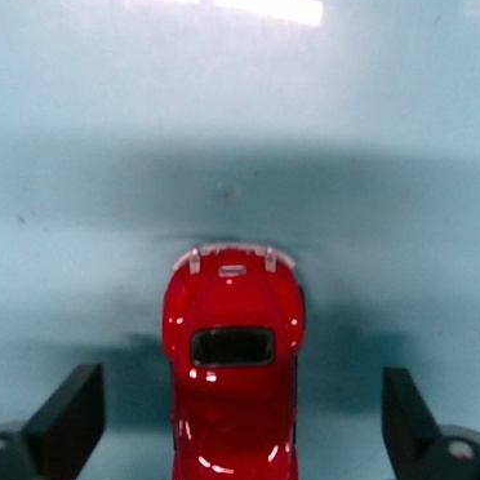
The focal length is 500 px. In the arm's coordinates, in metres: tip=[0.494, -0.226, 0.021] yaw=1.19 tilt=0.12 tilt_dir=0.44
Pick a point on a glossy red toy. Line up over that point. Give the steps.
Glossy red toy: pixel (232, 307)
Spot straight below the gripper: (247, 382)
Offset right in the image ≈ -0.004 m
Offset up in the image ≈ 0.032 m
Image right, in the arm's axes = (cos(yaw), sin(yaw)) = (cos(1.19), sin(1.19)) = (0.372, 0.928)
Image up, in the arm's axes = (-sin(yaw), cos(yaw)) = (-0.928, 0.372)
Move = offset right × image right + offset up × image up = -0.004 × (0.372, 0.928) + 0.032 × (-0.928, 0.372) = (-0.031, 0.008) m
New position = tip + move = (0.494, -0.226) + (-0.031, 0.008) = (0.463, -0.218) m
Length of the move = √((-0.031)² + 0.008²) = 0.032 m
Lined up before the move (within 0.02 m)? 0.032 ≥ 0.02, so no
